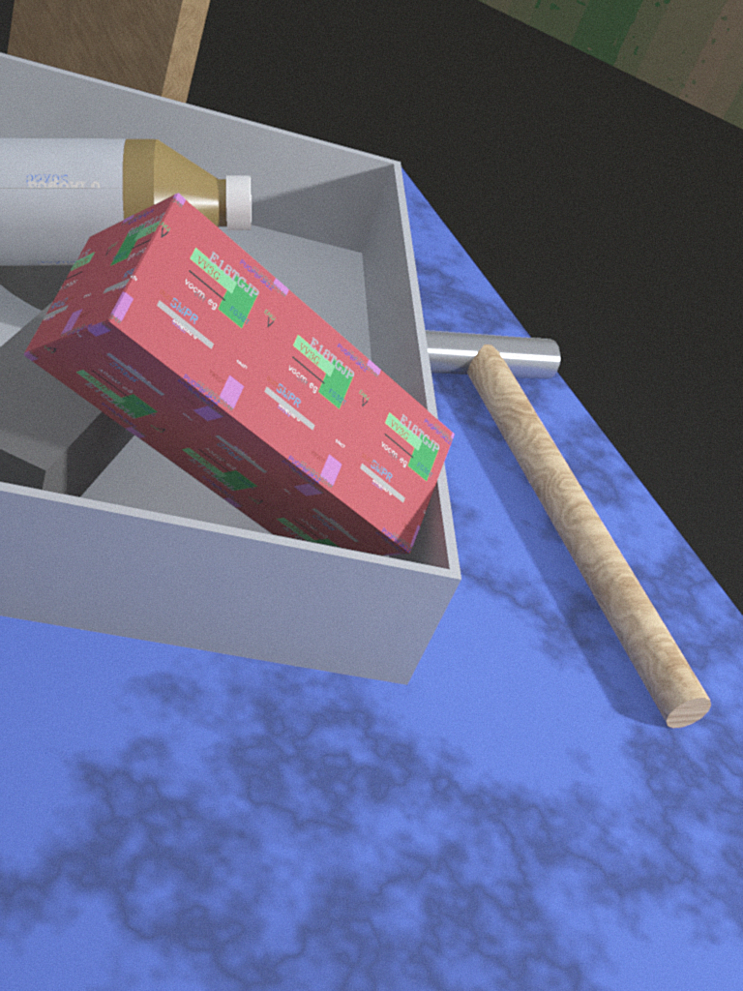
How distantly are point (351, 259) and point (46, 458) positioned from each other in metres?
0.38

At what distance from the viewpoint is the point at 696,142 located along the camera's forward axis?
147.69 inches

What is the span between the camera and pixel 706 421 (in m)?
2.58

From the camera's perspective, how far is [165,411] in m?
0.56

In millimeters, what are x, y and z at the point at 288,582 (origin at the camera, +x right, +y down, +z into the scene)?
(-37, 38, 567)

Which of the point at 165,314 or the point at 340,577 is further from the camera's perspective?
the point at 340,577

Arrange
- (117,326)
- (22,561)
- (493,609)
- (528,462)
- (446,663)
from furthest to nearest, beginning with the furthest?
1. (528,462)
2. (493,609)
3. (446,663)
4. (22,561)
5. (117,326)

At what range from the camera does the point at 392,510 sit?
1.959 ft

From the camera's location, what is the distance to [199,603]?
573mm

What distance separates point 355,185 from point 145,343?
39.8 cm

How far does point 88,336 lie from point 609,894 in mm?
329

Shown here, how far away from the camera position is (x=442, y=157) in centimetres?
312.2

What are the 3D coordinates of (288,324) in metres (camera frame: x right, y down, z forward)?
(-0.037, -0.076, 0.567)

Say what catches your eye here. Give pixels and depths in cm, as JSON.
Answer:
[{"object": "bottle", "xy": [98, 193], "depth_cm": 67.3}, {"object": "box", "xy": [241, 383], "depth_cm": 54.6}]

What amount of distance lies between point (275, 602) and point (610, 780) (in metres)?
0.19

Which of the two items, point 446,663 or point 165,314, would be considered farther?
point 446,663

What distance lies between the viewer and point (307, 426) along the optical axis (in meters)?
0.57

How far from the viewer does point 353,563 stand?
561mm
